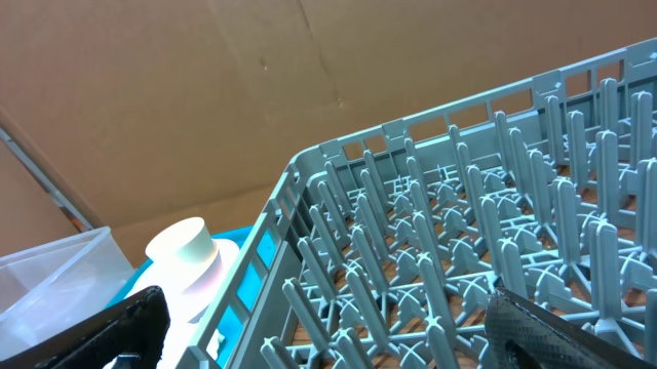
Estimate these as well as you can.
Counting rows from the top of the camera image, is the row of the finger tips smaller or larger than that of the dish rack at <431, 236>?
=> larger
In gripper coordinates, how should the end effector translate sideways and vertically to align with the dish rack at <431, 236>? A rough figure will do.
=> right 10 centimetres / down 10 centimetres
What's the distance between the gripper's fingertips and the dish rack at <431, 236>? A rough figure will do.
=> about 23 centimetres
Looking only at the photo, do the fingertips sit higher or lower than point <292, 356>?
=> higher
